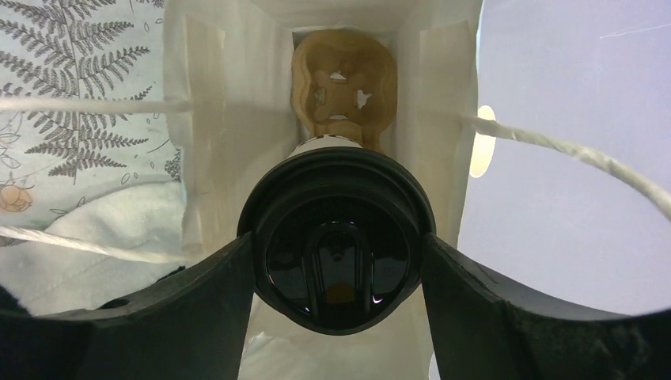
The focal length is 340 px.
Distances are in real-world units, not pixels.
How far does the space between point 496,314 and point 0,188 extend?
0.30 metres

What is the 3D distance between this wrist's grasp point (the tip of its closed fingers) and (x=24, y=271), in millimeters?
199

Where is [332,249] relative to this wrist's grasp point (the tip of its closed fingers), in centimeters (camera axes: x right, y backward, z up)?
(-0.2, 1.1, -0.4)

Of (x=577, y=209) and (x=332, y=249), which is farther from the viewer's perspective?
(x=577, y=209)

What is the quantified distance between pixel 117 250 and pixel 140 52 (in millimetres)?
156

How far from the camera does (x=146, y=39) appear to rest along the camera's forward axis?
0.27 meters

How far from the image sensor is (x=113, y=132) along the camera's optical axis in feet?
0.88

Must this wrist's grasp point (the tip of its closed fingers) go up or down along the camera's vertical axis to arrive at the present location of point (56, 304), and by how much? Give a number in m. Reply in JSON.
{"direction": "down", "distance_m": 0.046}

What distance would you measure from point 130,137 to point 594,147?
1.895 feet

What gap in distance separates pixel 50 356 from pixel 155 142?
0.28m

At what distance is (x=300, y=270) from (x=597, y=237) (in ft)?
1.68

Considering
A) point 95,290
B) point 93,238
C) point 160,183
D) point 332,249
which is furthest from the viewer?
point 160,183

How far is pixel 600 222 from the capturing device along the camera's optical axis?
478mm

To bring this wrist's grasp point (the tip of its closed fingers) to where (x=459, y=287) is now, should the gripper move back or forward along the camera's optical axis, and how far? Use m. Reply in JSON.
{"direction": "back", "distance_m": 0.061}

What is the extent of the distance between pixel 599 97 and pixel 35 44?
0.63 metres

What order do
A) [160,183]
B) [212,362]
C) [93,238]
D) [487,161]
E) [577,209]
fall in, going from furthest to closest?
[577,209], [487,161], [160,183], [93,238], [212,362]

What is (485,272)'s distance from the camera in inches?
3.72

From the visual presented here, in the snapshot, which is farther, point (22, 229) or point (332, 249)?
point (22, 229)

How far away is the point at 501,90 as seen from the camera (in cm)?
57.4

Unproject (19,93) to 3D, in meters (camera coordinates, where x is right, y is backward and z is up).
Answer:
(-0.212, -0.225, 0.067)

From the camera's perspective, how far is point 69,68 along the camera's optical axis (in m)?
0.24

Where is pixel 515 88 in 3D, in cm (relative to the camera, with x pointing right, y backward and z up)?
(29.1, -55.9, 17.4)

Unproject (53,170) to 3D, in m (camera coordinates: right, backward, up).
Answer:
(-0.207, -0.245, 0.017)

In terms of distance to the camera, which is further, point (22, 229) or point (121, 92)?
point (121, 92)

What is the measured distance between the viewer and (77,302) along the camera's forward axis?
0.667 ft

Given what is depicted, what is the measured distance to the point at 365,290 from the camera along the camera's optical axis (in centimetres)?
14.3

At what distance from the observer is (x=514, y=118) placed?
1.832 feet
